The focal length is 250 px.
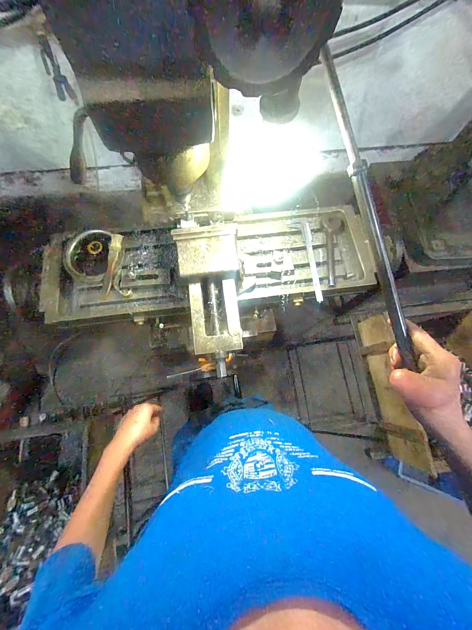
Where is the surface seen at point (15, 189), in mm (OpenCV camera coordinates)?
(-1473, -834, 1656)

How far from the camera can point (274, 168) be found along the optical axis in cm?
66.1

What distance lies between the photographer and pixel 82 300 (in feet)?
2.011

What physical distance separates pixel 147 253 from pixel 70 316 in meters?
0.248

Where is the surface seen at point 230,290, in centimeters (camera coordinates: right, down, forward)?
(-1.2, -5.0, 51.4)

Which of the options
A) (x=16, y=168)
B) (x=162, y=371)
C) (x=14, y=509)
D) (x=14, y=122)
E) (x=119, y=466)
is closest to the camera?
(x=119, y=466)

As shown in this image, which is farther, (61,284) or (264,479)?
(61,284)

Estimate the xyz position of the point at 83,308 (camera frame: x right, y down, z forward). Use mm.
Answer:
(-380, -17, 616)

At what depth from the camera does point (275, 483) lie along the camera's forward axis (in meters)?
0.255

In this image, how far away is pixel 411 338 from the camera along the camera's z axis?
30.8cm

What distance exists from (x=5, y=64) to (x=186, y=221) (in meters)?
1.514

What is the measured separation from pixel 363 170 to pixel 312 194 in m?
0.415

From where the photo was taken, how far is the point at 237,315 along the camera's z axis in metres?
0.501

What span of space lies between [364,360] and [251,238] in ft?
1.574

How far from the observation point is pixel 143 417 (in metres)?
0.501

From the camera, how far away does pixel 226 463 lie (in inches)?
12.12

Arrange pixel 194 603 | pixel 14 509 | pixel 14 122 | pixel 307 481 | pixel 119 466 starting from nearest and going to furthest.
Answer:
pixel 194 603, pixel 307 481, pixel 119 466, pixel 14 509, pixel 14 122

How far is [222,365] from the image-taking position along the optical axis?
0.480 m

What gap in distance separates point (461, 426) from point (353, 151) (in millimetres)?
334

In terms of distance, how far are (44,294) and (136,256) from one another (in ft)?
0.763

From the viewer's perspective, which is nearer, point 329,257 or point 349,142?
point 349,142

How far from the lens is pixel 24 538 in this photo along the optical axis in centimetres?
52.9

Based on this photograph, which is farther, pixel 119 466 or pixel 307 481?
pixel 119 466
